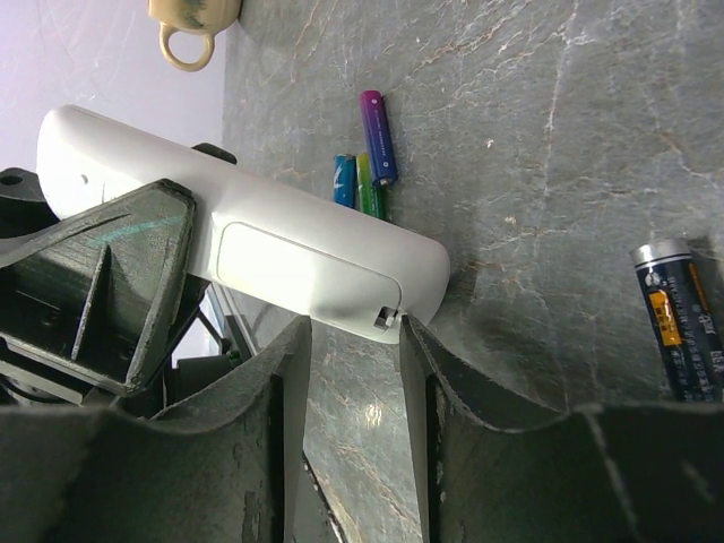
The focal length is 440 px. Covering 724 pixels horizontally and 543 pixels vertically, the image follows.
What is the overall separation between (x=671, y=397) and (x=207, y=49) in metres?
0.53

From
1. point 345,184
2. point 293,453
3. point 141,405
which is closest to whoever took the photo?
point 293,453

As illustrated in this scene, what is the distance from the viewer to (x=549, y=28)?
0.12 m

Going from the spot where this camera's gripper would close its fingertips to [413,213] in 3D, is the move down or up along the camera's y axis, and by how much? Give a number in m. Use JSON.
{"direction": "up", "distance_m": 0.042}

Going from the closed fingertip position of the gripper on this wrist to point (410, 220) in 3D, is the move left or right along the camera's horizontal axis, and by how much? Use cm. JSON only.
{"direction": "right", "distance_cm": 2.2}

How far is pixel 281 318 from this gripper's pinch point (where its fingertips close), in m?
0.21

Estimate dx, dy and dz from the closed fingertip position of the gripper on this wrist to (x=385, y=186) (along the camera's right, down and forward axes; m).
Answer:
(0.013, -0.055, 0.043)

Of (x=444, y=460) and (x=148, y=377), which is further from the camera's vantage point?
(x=148, y=377)

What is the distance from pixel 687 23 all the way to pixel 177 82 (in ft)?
2.02

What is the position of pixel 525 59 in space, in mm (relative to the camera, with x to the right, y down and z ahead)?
(47, -60, 123)

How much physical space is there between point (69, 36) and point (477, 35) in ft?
1.90

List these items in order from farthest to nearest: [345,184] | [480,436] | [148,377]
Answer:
[345,184] → [148,377] → [480,436]

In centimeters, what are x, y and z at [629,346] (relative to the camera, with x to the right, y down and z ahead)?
(6.1, 1.7, 9.8)

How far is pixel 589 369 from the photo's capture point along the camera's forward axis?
4.23 inches

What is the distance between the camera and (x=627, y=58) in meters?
0.10

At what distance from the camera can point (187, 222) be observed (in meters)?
0.13

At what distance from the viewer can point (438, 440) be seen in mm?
83

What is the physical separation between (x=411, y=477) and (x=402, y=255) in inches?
3.90

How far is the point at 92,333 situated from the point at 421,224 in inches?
5.02

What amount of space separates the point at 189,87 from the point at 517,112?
1.885ft

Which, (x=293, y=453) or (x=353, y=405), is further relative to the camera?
(x=353, y=405)

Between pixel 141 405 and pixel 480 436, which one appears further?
pixel 141 405

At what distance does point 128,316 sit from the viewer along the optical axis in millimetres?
157

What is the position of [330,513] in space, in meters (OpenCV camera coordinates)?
(-0.017, 0.144, 0.262)

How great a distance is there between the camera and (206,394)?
0.09m

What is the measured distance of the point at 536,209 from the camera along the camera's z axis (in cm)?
12.1

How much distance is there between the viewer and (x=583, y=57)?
0.11m
